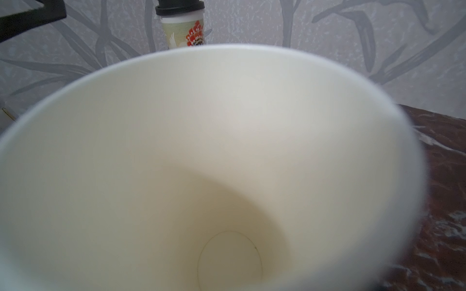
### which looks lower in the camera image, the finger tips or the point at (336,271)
the point at (336,271)

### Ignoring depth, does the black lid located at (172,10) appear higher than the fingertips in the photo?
yes

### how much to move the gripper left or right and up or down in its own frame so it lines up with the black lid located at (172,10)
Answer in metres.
left 0.096; up 0.157

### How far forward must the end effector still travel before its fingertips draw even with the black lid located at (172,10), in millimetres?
280

